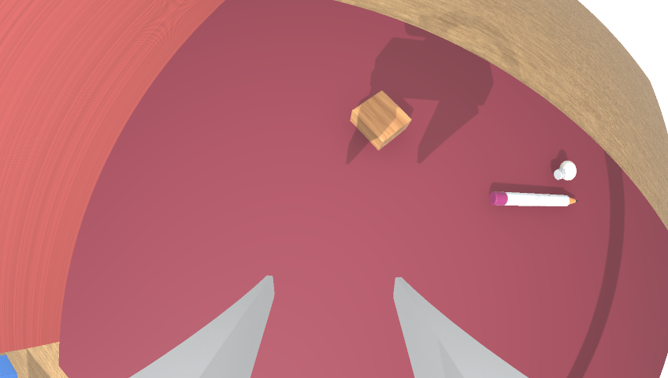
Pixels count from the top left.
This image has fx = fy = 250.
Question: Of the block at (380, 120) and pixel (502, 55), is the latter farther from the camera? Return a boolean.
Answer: true

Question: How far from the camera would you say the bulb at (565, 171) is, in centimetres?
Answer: about 20.3 cm

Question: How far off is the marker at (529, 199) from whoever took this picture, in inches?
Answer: about 7.8 in

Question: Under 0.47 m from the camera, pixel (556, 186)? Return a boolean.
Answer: true

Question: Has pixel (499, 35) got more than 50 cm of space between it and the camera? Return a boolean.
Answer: true

